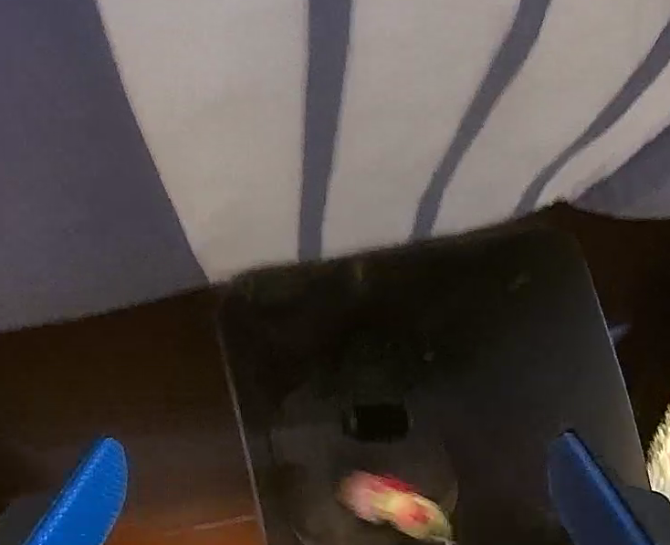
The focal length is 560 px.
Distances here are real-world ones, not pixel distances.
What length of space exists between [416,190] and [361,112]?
0.210 feet

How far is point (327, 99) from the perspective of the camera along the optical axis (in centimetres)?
14.4

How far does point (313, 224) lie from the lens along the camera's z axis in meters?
0.22

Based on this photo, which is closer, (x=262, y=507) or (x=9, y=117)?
(x=9, y=117)

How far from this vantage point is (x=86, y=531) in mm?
88

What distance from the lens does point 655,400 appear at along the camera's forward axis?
0.40 metres

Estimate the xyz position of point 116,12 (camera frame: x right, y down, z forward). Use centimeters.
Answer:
(-4.4, -5.2, 9.8)

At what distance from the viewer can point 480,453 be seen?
0.24 metres

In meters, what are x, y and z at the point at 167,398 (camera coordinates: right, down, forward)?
(-0.127, 0.095, 0.407)

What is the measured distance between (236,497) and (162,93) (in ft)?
1.15

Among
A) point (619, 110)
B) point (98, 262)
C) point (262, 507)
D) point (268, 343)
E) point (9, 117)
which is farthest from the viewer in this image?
point (268, 343)

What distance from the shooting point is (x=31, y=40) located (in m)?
0.10

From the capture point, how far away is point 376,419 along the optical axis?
0.24m

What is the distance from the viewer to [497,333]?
26.0 centimetres

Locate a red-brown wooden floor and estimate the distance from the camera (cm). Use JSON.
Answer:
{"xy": [177, 544], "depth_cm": 38.2}

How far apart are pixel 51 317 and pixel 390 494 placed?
173 mm

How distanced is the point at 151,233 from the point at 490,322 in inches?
6.32

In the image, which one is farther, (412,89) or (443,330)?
(443,330)
